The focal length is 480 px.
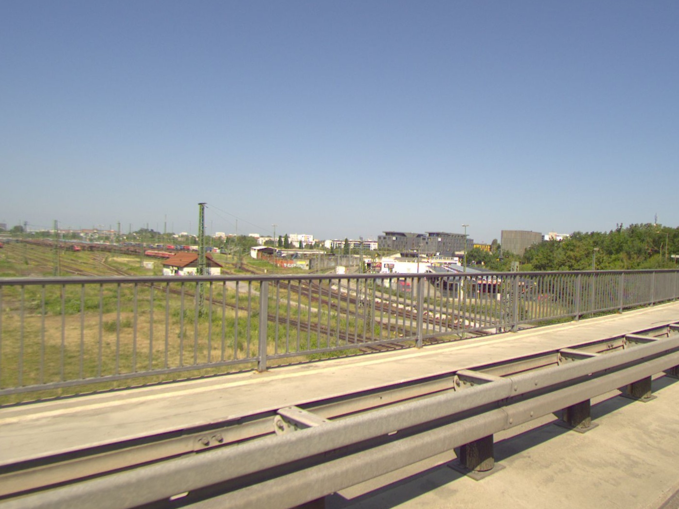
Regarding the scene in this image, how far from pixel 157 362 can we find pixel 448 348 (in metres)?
27.2

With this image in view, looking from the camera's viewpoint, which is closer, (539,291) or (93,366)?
(539,291)

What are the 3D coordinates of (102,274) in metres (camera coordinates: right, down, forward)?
(-1.99, 0.17, 4.26)

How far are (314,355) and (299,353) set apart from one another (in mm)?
2439

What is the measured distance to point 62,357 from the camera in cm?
4137

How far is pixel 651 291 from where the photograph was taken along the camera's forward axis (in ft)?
39.6

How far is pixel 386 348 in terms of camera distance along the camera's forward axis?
48.4 m

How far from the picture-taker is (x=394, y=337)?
5355 centimetres

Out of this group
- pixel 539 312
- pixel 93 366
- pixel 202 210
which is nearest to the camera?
pixel 539 312

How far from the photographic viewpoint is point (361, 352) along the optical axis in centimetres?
4463

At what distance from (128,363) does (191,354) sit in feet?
17.1

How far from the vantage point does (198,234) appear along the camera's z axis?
6104 centimetres

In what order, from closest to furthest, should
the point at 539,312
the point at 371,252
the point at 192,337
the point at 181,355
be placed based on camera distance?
the point at 539,312 → the point at 181,355 → the point at 192,337 → the point at 371,252

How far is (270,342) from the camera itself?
4774 cm

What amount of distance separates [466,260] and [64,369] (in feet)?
126

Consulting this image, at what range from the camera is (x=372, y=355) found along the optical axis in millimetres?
45098

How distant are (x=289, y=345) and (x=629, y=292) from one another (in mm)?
36983

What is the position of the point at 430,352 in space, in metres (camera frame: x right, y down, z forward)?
(9.04, 9.29, 46.90)

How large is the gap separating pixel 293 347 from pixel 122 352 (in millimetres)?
14514

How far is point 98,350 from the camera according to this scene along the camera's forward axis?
144 ft

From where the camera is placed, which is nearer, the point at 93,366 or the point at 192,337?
the point at 93,366

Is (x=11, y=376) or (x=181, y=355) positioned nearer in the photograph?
(x=11, y=376)

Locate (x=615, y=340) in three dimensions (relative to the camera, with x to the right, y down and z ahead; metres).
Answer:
(4.41, 1.32, 7.37)
